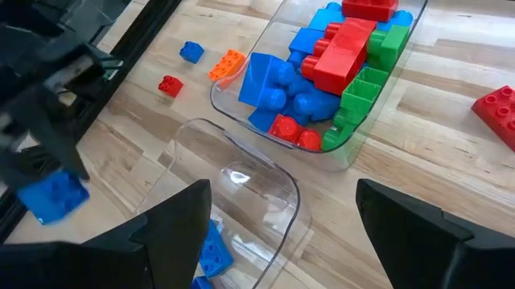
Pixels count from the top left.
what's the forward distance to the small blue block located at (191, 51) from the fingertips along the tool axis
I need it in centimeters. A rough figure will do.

41 centimeters

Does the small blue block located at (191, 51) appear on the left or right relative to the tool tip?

left

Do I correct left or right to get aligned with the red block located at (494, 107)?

right

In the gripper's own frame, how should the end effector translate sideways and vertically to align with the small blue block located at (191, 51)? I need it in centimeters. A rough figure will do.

left by 14 centimeters, up by 5 centimeters

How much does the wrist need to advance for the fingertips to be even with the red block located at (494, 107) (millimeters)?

170 millimeters

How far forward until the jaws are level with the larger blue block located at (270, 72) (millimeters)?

224 millimeters

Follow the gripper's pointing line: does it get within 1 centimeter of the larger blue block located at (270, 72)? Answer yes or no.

no

